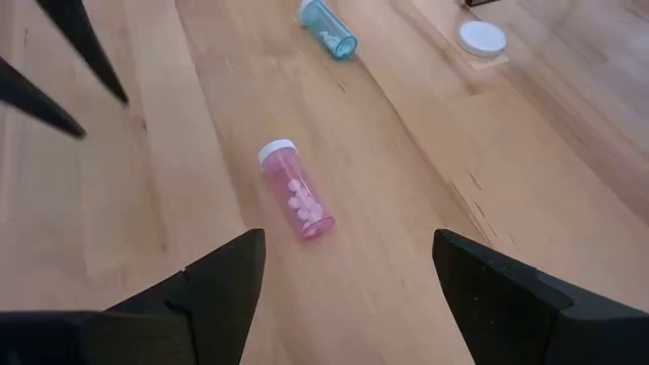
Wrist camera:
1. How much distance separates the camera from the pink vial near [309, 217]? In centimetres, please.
20 centimetres
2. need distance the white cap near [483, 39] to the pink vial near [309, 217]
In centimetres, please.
25 centimetres
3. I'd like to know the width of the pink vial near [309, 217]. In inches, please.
1 inch
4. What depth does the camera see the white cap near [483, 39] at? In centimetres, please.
31 centimetres
